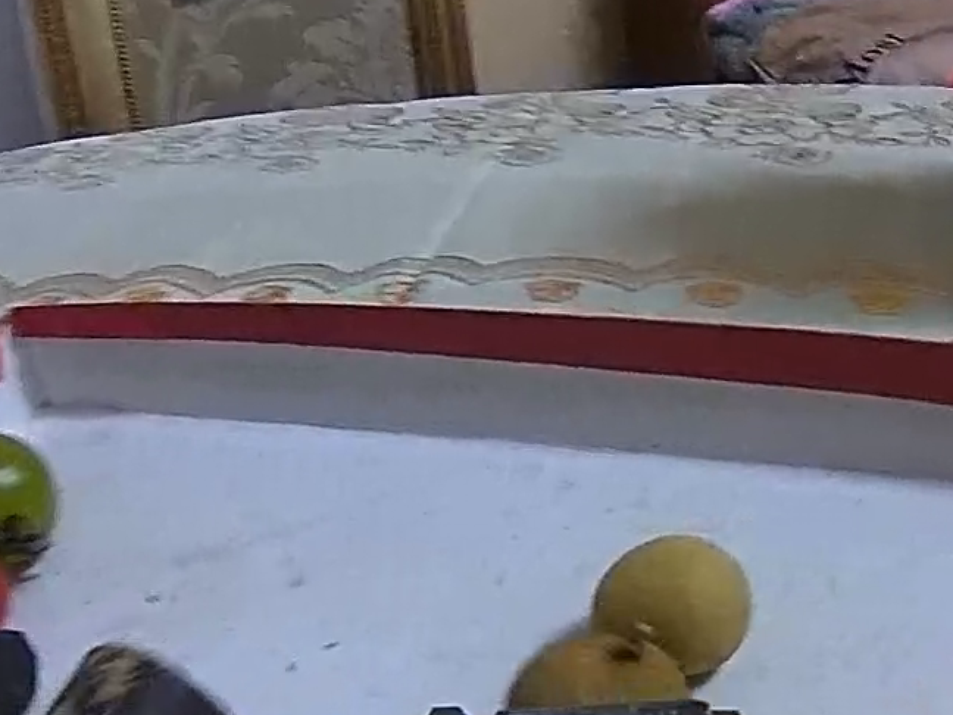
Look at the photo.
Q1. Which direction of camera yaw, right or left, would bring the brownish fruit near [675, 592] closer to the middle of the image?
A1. right

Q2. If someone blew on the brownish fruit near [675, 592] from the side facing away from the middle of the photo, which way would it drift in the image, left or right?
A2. left

